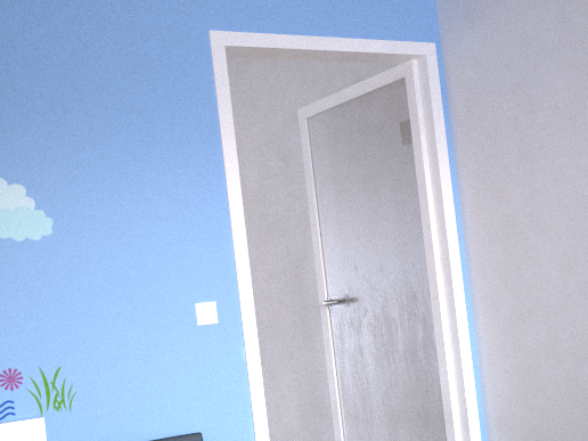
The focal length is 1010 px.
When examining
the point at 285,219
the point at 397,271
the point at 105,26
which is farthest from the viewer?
the point at 285,219

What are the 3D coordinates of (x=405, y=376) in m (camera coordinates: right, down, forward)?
(0.50, 0.70, 4.47)

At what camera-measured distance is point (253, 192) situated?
19.8ft

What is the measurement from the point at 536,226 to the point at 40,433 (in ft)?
6.43

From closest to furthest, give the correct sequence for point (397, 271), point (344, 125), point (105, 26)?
point (105, 26) < point (397, 271) < point (344, 125)

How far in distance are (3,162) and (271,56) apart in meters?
1.17

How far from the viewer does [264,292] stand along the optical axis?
19.6 feet

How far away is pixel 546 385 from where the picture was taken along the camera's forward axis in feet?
12.6

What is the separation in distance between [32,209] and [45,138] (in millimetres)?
246

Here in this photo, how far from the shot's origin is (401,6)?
4.28 metres

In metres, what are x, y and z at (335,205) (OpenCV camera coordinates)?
(0.20, -0.07, 4.89)

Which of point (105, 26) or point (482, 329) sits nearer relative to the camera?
point (105, 26)

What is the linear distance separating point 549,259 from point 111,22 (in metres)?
1.82

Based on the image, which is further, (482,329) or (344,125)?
(344,125)

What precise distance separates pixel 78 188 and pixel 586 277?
6.01 feet

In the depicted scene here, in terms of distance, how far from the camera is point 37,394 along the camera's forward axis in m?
3.36

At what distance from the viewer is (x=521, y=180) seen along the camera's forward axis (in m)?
3.92

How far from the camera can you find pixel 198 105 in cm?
378

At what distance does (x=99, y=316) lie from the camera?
11.5 feet

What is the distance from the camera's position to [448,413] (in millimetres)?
4212

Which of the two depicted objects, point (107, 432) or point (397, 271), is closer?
point (107, 432)

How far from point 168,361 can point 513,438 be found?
4.80 ft

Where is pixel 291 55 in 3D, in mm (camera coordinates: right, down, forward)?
(-8, -652, 4081)
